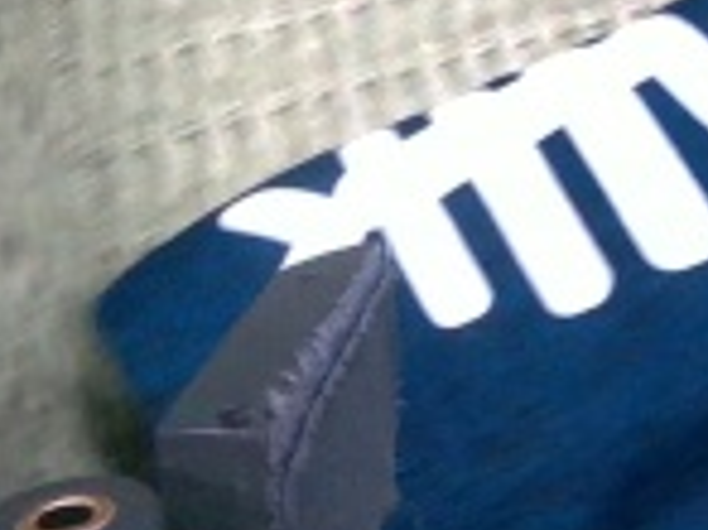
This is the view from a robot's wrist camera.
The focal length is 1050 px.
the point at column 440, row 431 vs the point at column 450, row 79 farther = the point at column 450, row 79
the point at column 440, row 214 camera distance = 228 millimetres
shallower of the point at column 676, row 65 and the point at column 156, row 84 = the point at column 676, row 65
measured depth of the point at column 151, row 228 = 254 millimetres
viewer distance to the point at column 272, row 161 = 258 millimetres
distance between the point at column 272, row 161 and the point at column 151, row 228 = 31 millimetres
